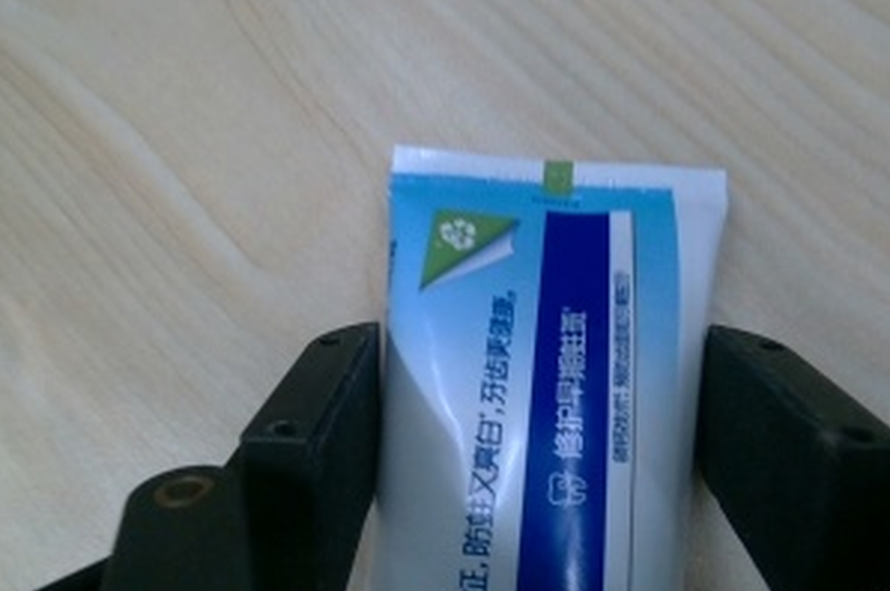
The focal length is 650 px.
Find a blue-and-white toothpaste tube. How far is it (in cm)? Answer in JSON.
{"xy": [554, 255], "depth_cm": 10.4}
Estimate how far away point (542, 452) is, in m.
0.10
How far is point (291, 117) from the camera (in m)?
0.13
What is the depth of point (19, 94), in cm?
12.8
